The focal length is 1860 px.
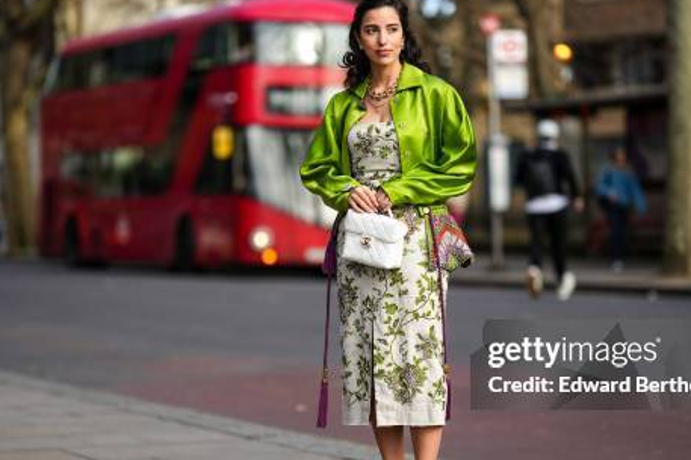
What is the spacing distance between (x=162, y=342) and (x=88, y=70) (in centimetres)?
1977

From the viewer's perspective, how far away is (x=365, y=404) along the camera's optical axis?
6.35 m

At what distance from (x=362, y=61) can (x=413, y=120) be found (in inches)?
13.9

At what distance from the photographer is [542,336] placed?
6718mm

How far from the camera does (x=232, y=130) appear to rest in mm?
30174

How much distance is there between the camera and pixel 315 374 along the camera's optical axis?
13609 mm

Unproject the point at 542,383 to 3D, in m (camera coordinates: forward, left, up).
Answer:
(6.76, -0.72, -0.56)

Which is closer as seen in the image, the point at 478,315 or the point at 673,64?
the point at 478,315

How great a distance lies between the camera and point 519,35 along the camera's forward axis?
26752 mm

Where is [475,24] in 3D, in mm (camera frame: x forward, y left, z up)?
(42530, -2969, 4677)

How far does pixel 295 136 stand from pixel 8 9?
19242 mm

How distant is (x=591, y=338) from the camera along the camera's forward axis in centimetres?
680

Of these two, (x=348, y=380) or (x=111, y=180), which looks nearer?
(x=348, y=380)

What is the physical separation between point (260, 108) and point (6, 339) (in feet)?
40.6

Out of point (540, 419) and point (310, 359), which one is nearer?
point (540, 419)

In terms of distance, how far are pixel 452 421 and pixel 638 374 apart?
149 inches

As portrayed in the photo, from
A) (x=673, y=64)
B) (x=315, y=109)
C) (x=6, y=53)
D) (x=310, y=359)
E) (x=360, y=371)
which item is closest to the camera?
(x=360, y=371)

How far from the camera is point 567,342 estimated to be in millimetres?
6747

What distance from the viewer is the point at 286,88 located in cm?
2990

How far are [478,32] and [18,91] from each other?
12.6 meters

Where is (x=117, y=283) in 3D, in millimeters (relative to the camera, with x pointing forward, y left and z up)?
(28889, 3533, -831)

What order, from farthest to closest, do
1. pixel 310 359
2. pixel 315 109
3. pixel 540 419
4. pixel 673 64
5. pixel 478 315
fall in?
pixel 315 109, pixel 673 64, pixel 478 315, pixel 310 359, pixel 540 419

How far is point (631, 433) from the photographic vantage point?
32.0ft
